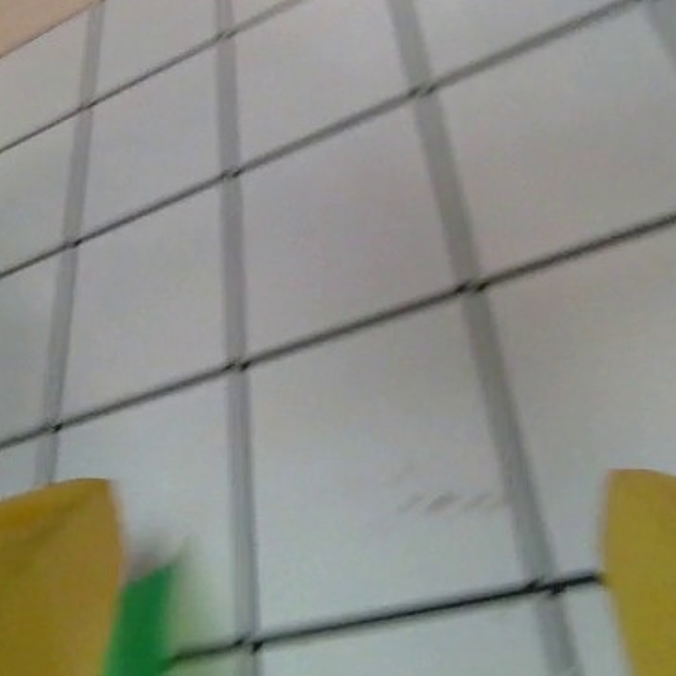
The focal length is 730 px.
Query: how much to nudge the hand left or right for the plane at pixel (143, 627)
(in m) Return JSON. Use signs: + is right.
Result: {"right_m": -0.07}
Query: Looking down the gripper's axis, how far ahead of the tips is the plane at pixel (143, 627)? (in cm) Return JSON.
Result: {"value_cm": 10}
